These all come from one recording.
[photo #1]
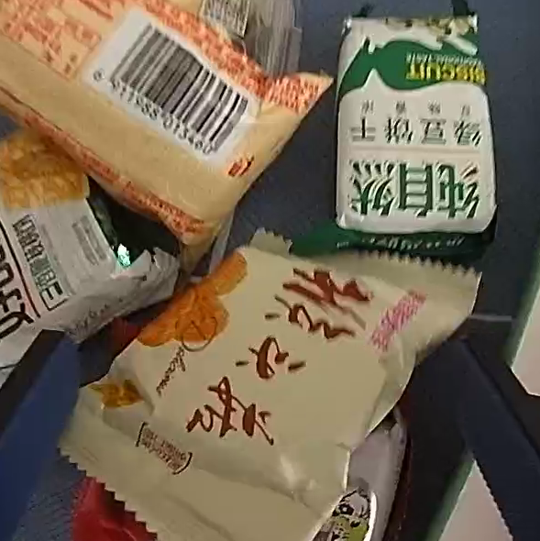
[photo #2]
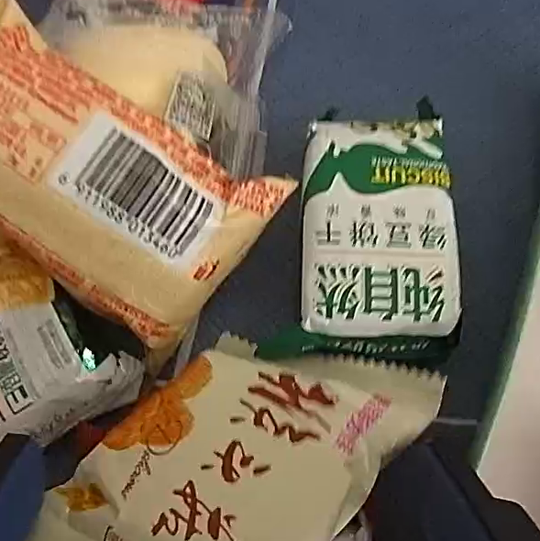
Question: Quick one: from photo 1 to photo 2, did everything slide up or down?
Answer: Down

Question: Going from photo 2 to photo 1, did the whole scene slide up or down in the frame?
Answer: Up

